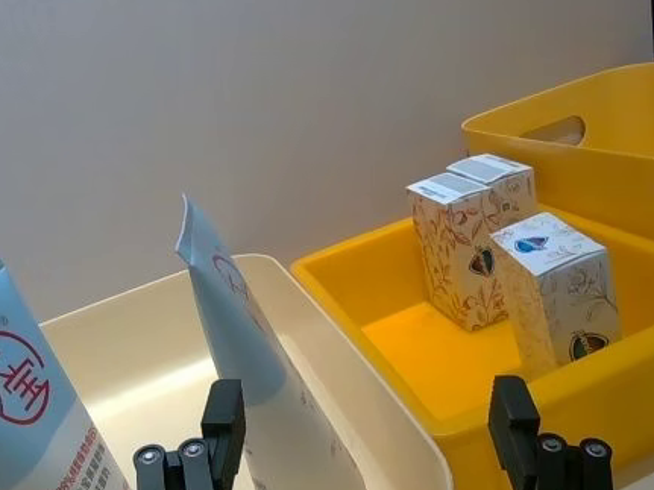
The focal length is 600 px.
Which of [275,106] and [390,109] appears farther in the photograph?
[390,109]

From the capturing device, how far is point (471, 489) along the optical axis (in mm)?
244

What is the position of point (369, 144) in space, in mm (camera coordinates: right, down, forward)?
(35, -82, 496)

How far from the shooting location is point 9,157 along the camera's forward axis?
41.6cm

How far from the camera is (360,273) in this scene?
0.453 metres

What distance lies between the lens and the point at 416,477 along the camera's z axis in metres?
0.242

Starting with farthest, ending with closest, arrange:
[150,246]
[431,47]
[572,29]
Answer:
[572,29], [431,47], [150,246]

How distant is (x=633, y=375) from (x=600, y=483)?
120mm

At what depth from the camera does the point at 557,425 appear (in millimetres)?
241

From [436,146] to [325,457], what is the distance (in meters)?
0.342

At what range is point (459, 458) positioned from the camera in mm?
234

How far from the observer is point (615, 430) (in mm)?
261

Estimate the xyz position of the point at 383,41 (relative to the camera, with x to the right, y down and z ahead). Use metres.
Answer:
(0.045, -0.159, 0.479)

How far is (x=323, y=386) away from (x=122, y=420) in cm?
17.0

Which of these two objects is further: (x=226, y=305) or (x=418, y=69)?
(x=418, y=69)

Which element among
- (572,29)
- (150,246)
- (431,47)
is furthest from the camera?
(572,29)

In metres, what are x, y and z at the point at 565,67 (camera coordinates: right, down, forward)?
(0.215, -0.159, 0.539)

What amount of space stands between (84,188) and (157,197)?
0.050 m

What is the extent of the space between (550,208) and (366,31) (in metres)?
0.197

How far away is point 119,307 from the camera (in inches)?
17.97

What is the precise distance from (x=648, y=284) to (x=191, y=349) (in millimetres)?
331

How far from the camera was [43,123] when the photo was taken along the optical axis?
417mm

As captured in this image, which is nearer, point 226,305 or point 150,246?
point 226,305
